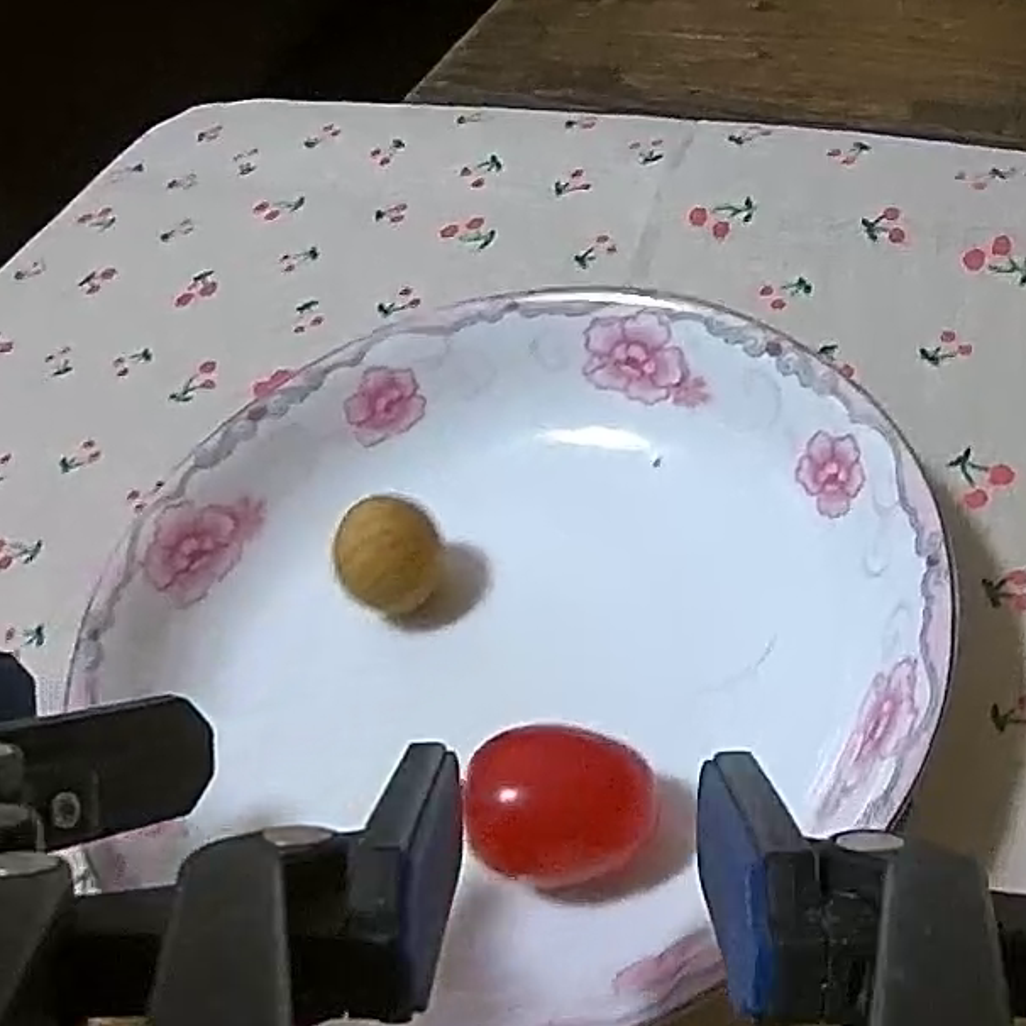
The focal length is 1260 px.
the small tan fruit at pixel <388, 542> width (real) = 1.0 inches.
the small tan fruit at pixel <388, 542> observed depth = 10.7 inches.
measured depth of the red tomato at pixel <557, 803> = 8.6 inches.
the red tomato at pixel <557, 803> to the flowered plate at pixel <698, 551> straight line = 3.1 inches.
